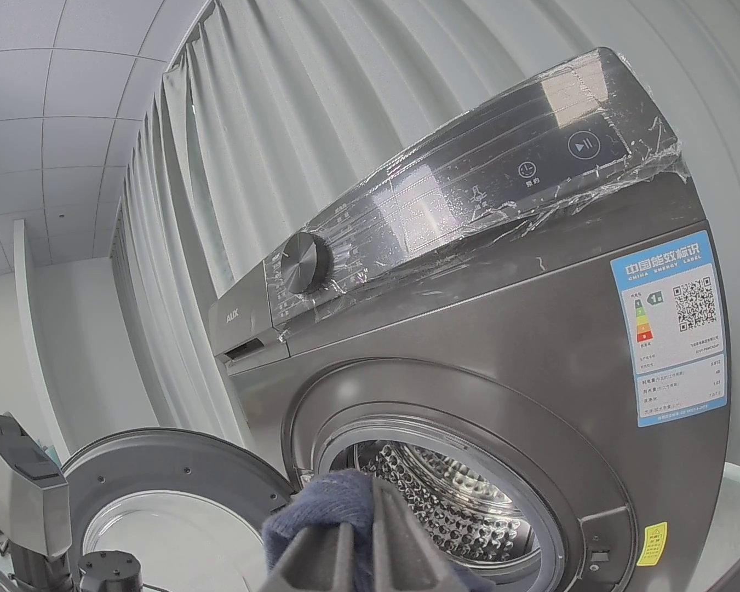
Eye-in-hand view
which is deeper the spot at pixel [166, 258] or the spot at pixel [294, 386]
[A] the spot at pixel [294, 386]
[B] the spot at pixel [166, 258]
[B] the spot at pixel [166, 258]
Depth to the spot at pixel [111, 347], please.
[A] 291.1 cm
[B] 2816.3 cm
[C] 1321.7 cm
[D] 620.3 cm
[A] 291.1 cm
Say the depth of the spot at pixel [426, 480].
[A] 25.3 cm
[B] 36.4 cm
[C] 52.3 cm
[C] 52.3 cm
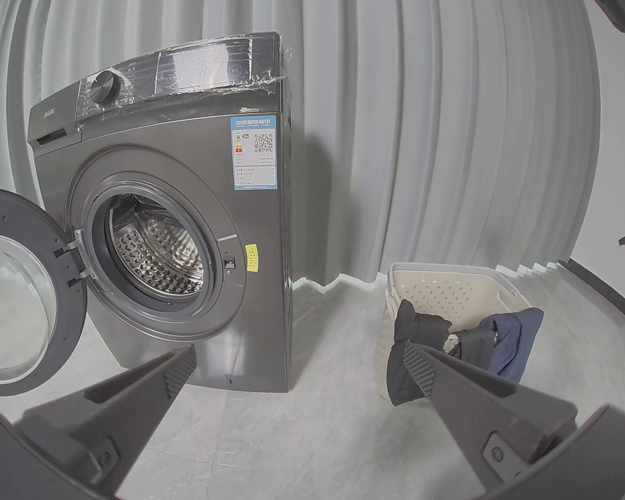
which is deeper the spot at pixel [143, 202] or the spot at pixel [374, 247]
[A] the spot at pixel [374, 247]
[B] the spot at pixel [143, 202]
[A] the spot at pixel [374, 247]
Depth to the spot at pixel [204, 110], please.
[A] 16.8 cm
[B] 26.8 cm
[B] 26.8 cm
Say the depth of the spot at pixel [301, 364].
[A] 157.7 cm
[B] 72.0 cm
[B] 72.0 cm
